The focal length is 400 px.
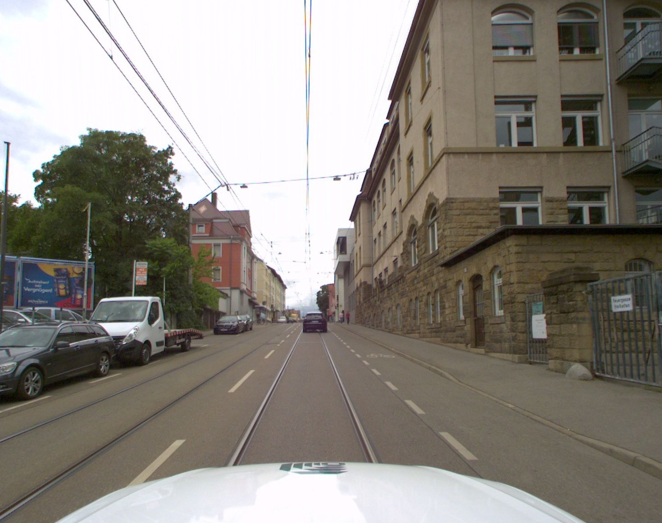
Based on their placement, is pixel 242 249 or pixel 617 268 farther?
pixel 242 249

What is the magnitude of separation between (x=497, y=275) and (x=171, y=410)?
34.3ft

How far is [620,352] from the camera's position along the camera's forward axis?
11144 millimetres

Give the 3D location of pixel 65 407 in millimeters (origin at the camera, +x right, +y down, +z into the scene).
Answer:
(-4561, 2456, 6384)

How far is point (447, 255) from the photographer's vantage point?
16971 mm

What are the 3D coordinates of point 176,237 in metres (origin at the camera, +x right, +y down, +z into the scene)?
(-11.98, -1.76, 30.83)

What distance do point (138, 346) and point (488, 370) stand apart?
9978mm

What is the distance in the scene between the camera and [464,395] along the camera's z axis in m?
7.54

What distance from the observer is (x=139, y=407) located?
6.21 meters

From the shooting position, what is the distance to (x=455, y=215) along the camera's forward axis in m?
17.1

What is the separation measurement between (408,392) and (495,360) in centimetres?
509

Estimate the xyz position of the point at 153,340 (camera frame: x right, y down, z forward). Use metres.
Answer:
(-5.88, 2.58, 12.70)

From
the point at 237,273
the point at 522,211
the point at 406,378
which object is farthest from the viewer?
the point at 237,273

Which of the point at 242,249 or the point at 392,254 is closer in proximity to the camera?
the point at 392,254

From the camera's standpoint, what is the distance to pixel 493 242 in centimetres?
1280

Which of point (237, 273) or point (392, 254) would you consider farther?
point (237, 273)

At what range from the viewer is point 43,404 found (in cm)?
667

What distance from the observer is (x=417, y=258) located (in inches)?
868

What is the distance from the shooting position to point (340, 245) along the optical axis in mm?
63745

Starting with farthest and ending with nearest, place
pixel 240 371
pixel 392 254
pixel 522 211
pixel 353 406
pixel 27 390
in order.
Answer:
1. pixel 392 254
2. pixel 522 211
3. pixel 240 371
4. pixel 27 390
5. pixel 353 406

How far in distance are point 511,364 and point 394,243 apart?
2208cm

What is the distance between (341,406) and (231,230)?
160ft

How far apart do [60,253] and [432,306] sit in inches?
901
